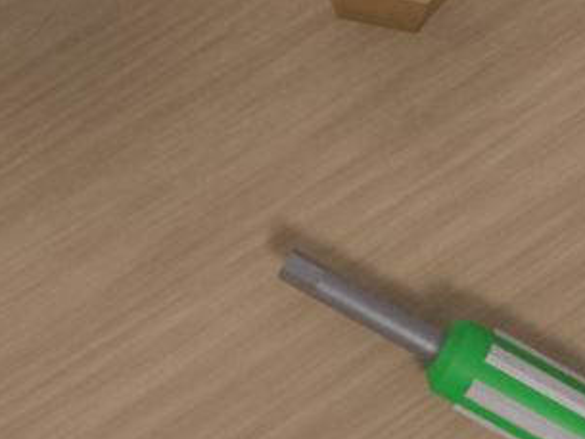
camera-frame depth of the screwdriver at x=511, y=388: 25.0 centimeters
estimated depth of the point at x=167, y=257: 27.7 centimeters
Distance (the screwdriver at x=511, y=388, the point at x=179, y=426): 8.5 centimeters
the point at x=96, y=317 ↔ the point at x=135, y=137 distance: 4.9 centimeters
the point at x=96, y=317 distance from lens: 27.3 centimeters
